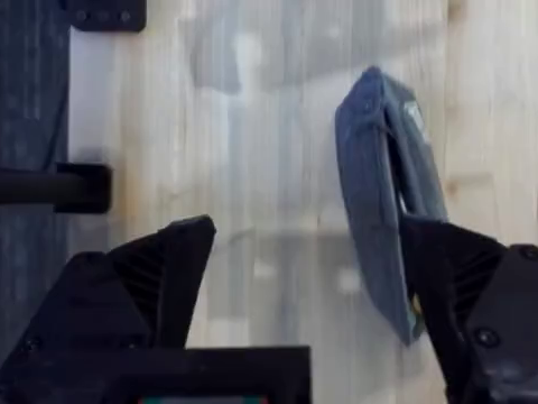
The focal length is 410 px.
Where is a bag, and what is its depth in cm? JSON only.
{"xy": [382, 192], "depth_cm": 30.4}
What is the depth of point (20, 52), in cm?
122.8
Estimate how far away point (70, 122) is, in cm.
38.6
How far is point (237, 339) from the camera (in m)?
0.389
